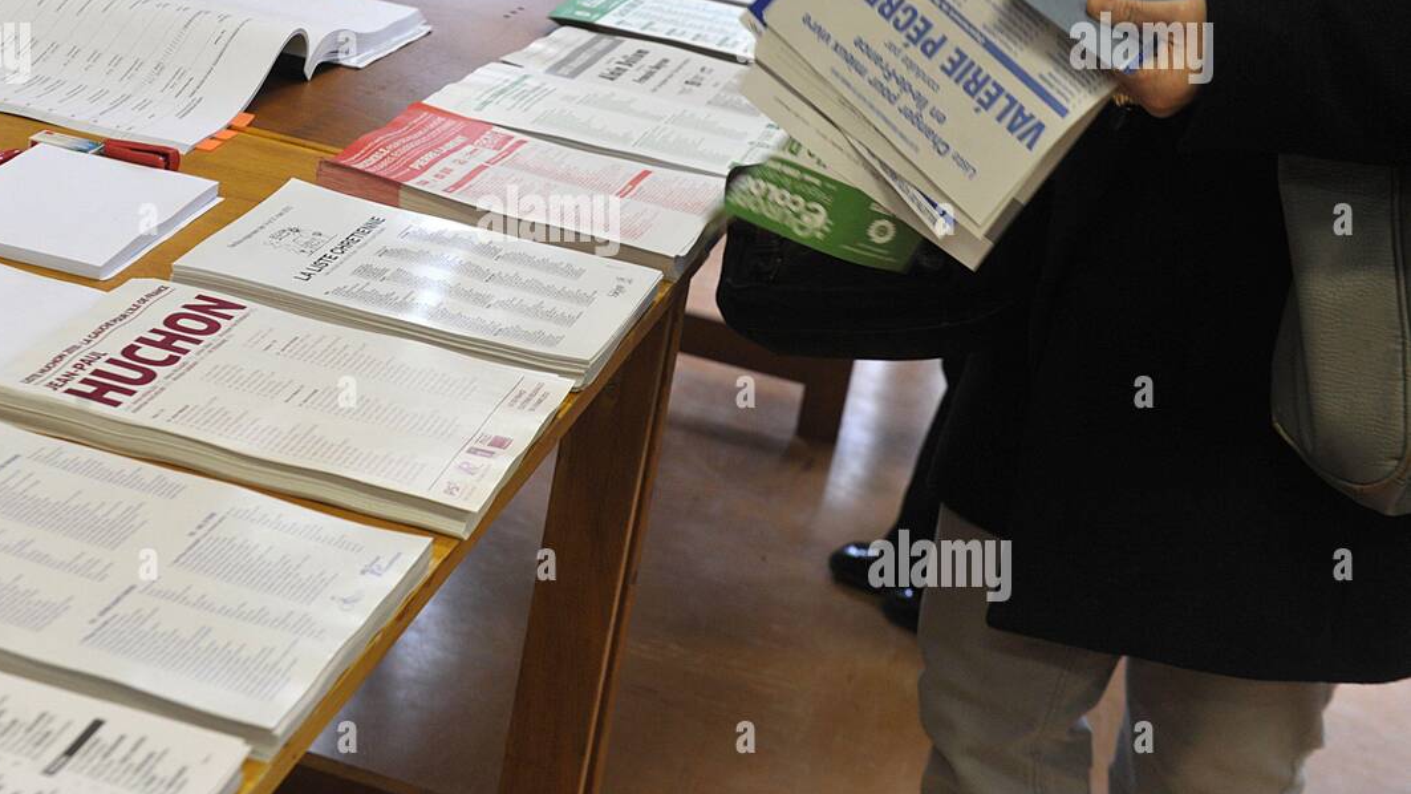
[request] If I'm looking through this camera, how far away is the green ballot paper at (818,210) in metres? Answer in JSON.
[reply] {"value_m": 1.43}
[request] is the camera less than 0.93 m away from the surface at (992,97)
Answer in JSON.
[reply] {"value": false}
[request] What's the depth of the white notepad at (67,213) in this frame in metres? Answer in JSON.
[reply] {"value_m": 1.39}
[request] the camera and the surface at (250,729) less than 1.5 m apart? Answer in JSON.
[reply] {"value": true}
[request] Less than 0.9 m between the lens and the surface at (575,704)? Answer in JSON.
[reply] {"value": false}
